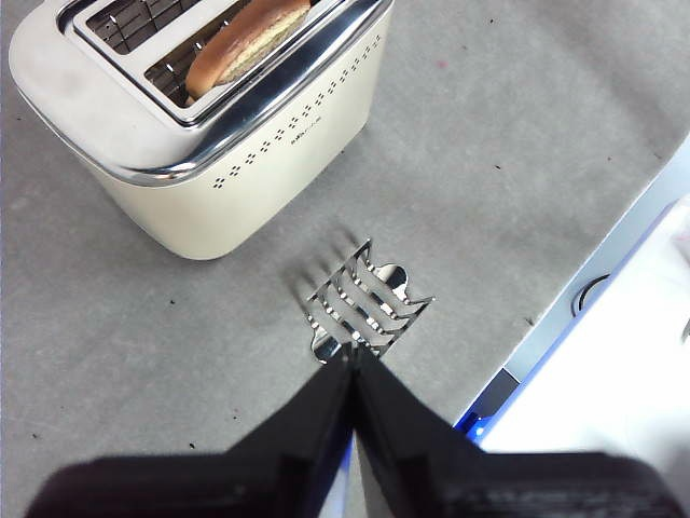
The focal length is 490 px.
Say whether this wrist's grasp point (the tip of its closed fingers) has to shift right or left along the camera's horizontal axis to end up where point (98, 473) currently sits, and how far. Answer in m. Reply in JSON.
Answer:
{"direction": "left", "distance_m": 0.029}

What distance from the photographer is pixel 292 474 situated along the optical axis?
0.206 feet

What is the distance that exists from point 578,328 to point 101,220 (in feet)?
1.509

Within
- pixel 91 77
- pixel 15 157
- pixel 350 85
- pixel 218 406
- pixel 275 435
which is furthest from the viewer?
pixel 15 157

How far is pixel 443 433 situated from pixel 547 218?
1.521ft

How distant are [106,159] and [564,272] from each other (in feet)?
1.354

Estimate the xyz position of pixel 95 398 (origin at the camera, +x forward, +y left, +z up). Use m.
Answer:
(0.408, 0.213, -0.115)

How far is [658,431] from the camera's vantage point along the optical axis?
45.1 cm

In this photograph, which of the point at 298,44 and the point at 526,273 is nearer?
the point at 298,44

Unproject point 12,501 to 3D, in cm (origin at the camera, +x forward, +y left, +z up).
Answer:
(38.0, 26.6, -18.9)

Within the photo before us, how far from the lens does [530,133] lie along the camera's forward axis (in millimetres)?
532

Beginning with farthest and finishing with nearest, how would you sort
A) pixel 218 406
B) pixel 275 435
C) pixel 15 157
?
pixel 15 157 > pixel 218 406 > pixel 275 435

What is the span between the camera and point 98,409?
40.6 centimetres

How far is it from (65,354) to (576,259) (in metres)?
0.480

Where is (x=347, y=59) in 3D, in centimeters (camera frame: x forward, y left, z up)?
(34.1, 0.4, 13.9)

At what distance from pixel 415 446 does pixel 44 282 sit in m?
0.450

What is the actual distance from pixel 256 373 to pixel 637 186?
43.9cm

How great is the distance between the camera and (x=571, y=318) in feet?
1.577

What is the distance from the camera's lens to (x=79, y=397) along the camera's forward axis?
407 millimetres

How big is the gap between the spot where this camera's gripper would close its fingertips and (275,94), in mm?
228

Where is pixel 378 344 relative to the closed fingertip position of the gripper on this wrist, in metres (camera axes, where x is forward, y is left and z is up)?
(0.324, -0.023, -0.048)

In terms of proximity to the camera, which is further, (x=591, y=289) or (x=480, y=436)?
(x=591, y=289)

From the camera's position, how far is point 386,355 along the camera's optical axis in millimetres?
445

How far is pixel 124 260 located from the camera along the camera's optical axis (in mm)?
444

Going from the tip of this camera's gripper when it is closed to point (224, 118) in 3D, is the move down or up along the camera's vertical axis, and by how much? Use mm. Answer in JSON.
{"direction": "up", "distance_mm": 114}

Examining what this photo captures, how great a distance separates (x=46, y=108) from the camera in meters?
0.284

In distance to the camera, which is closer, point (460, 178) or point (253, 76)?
point (253, 76)
